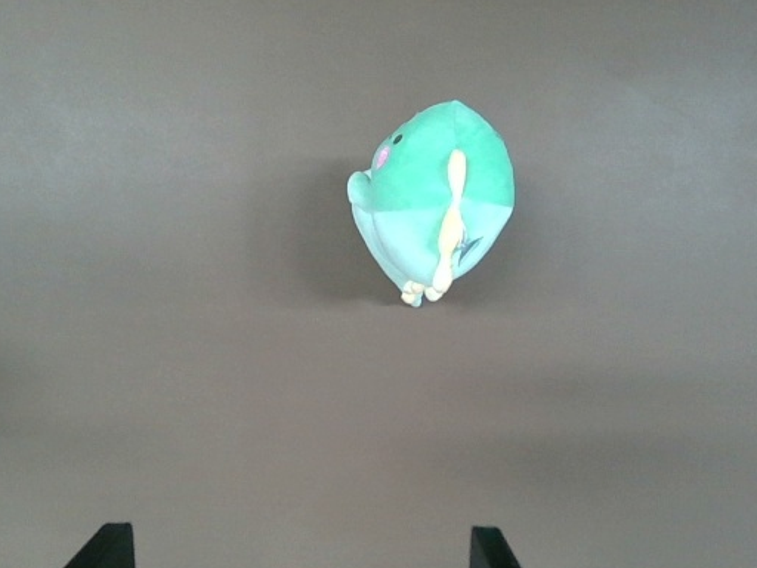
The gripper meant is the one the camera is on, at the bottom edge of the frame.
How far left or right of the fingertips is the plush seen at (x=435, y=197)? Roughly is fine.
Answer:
It's 3 in right.
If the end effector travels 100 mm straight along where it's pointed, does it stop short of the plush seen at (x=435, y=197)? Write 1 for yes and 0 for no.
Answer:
1
